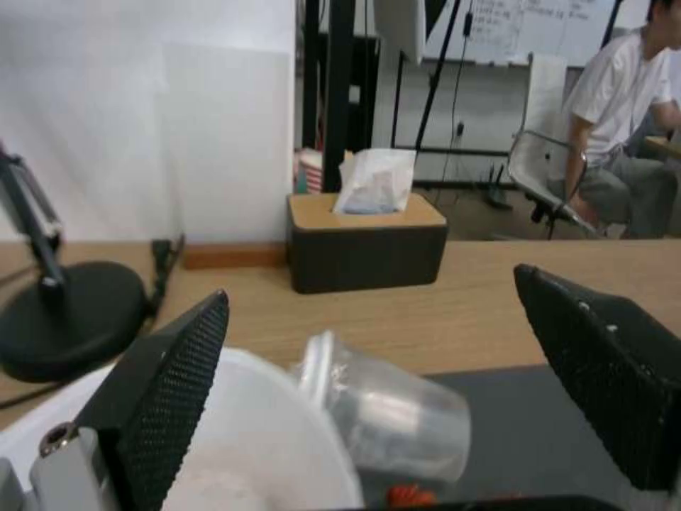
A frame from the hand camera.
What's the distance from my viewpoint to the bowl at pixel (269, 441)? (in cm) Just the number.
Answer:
25
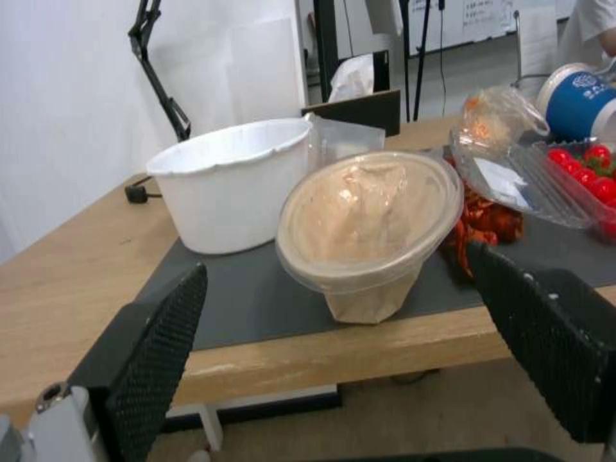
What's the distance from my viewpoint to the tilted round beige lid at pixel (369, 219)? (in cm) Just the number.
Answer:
32
